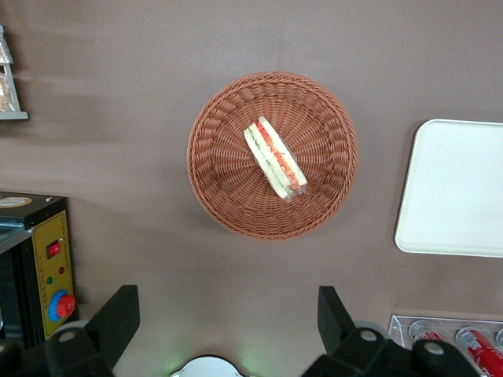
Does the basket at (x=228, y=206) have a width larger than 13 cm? Yes
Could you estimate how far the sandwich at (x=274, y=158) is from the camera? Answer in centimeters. 48.5 cm
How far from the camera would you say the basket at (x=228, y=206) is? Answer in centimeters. 57.7 cm
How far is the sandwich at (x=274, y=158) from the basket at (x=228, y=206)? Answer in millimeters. 147 mm
